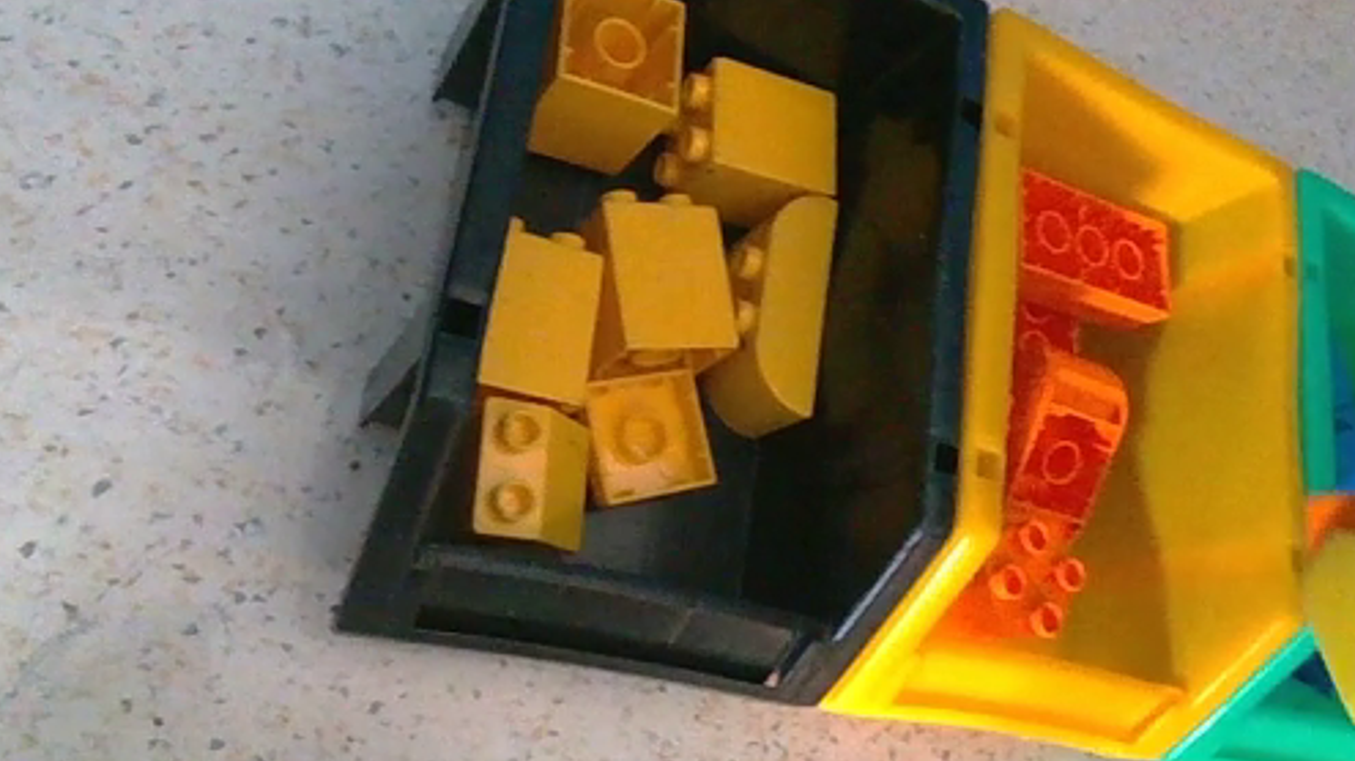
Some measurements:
Moving the yellow lego at (751, 146) over to the yellow bin at (1189, 546) requires a horizontal shift in the frame to the right.
direction to move the black open-topped plastic bin at (800, 546) to reach the yellow bin at (1189, 546), left or right: right
Sliding the black open-topped plastic bin at (800, 546) over to the yellow lego at (751, 146) would move it in the image in this vertical direction: up.
The yellow bin at (1189, 546) is the target; the vertical direction the yellow lego at (751, 146) needs to travel in the image is down.
